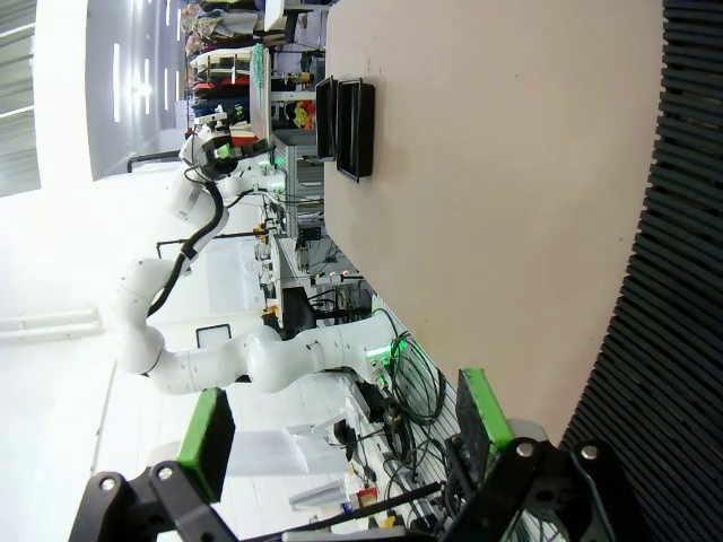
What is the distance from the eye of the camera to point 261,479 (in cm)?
281.5

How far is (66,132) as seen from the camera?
121.47 inches

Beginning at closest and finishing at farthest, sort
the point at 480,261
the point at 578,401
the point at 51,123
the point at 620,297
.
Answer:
the point at 620,297 → the point at 578,401 → the point at 480,261 → the point at 51,123

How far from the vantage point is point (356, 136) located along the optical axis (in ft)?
2.268

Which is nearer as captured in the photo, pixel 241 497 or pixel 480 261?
pixel 480 261

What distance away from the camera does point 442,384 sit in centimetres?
85.1

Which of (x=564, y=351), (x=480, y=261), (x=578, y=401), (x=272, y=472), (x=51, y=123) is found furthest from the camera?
(x=51, y=123)

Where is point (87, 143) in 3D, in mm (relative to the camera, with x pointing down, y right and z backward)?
(-1357, -2719, -3228)

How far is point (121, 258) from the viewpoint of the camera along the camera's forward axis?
3810 millimetres

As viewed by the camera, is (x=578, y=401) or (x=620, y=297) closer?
(x=620, y=297)

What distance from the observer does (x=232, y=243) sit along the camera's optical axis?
274.2cm

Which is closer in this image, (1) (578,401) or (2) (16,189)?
(1) (578,401)

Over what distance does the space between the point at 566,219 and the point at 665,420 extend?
0.182m

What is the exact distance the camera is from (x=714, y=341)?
0.572ft

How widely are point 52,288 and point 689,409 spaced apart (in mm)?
5012

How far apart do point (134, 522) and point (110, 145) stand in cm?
496.7

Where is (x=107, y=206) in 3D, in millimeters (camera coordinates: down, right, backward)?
(-770, -2606, -3563)

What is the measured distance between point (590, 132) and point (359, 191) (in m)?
0.561

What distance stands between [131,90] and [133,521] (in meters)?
5.882

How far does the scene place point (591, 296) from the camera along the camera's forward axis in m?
0.297

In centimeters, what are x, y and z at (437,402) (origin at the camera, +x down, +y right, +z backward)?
(27.0, 16.5, -87.6)

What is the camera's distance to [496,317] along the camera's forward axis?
1.400 ft

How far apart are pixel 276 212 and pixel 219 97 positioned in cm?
171.9
